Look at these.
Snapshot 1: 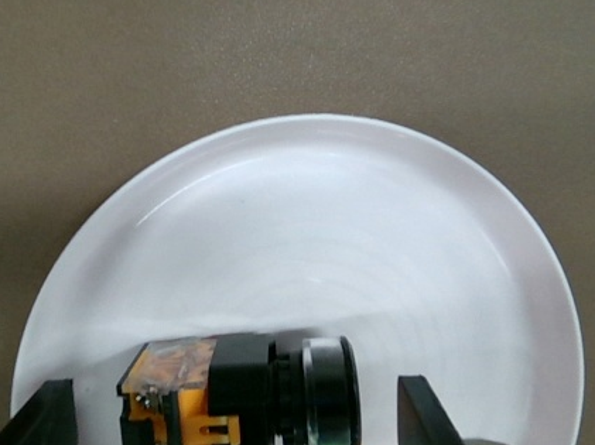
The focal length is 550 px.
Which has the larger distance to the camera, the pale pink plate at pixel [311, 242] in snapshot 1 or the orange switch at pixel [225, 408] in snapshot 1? The pale pink plate
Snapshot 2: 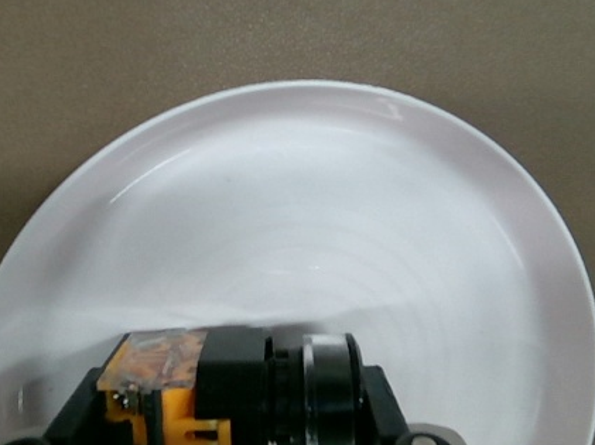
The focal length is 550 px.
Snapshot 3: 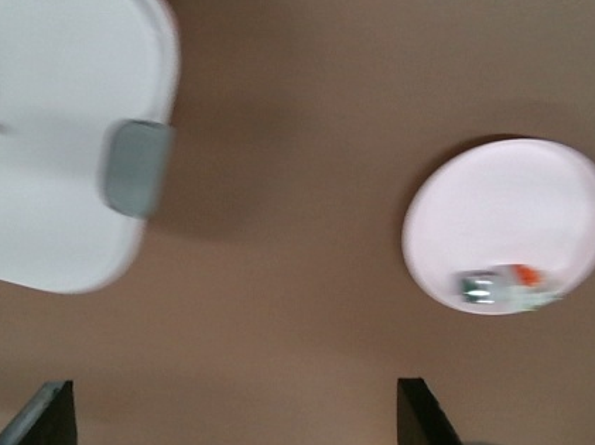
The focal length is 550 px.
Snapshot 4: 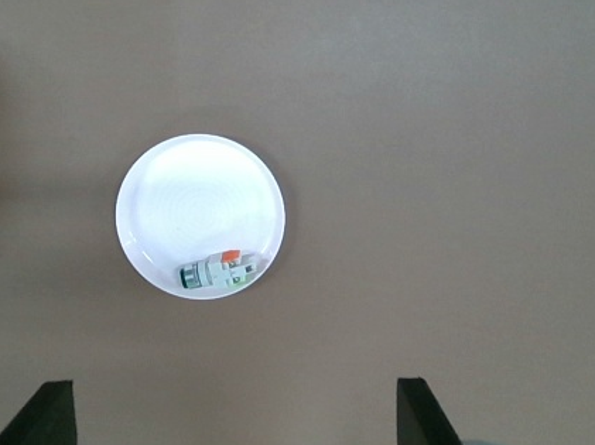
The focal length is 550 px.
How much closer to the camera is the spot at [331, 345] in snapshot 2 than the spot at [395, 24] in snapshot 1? 4.2cm
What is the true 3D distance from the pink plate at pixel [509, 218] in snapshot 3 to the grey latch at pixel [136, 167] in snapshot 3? About 35.7cm
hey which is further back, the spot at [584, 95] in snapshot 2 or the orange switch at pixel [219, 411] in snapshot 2 The spot at [584, 95] in snapshot 2
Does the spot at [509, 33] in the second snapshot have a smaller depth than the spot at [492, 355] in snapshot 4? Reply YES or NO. YES
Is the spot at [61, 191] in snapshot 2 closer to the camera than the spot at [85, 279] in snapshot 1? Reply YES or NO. YES
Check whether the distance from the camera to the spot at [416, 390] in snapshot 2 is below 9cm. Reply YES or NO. NO
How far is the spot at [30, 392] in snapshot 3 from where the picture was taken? About 63.1cm
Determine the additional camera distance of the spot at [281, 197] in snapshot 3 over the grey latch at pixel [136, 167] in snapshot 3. About 18.5cm
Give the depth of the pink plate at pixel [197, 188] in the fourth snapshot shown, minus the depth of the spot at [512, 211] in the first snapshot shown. 41.5cm
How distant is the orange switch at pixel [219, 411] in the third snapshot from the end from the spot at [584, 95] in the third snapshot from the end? About 15.2cm
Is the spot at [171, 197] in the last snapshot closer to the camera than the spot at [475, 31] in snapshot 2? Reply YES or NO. NO
